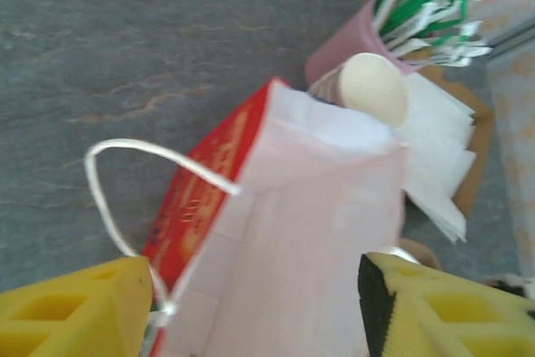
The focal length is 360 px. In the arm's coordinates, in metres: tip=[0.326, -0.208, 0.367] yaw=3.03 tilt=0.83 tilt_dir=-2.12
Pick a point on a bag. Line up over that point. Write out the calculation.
Bag: pixel (258, 262)
Going straight down, the gripper lands at: (130, 251)
Error right in the picture ≈ 0.125 m
Error up in the picture ≈ -0.012 m
Picture right, in the arm's axes = (cos(yaw), sin(yaw)) = (cos(3.03), sin(3.03)) = (-0.994, 0.111)
Picture up, in the arm's axes = (-sin(yaw), cos(yaw)) = (-0.111, -0.994)
Move = error right × picture right + error up × picture up = 0.125 × (-0.994, 0.111) + (-0.012) × (-0.111, -0.994) = (-0.123, 0.026) m
New position = tip + move = (0.326, -0.208) + (-0.123, 0.026) = (0.203, -0.182) m
Length of the move = √((-0.123)² + 0.026²) = 0.126 m
Lined up before moving (within 0.02 m)? 0.126 ≥ 0.02, so no
